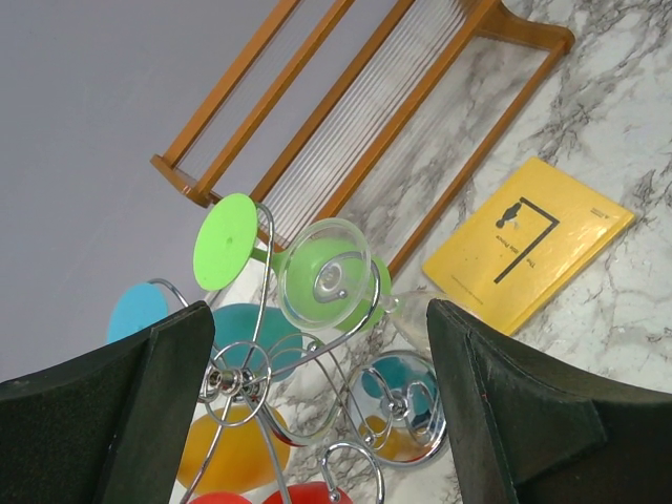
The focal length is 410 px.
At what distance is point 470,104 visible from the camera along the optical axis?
0.648 meters

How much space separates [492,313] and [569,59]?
1.297 ft

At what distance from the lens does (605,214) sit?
0.485 meters

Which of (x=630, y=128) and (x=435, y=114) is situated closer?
(x=630, y=128)

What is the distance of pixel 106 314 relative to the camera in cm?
66.7

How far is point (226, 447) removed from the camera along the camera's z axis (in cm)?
33.9

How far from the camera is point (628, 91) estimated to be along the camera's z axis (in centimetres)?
53.6

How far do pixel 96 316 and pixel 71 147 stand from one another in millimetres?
271

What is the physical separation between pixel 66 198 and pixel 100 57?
0.191 m

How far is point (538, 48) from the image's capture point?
622mm

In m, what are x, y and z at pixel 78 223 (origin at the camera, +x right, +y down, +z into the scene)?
(-0.371, -0.049, 0.578)

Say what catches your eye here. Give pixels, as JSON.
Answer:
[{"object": "wine glass rack", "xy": [244, 380]}]

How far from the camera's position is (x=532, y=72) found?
61.4cm

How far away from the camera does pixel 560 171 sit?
20.87 inches

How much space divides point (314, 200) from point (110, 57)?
1.173 ft

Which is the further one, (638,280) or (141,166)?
(141,166)

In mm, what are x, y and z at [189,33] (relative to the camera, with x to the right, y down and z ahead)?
(-213, -317, 576)

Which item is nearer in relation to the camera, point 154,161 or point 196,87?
point 154,161
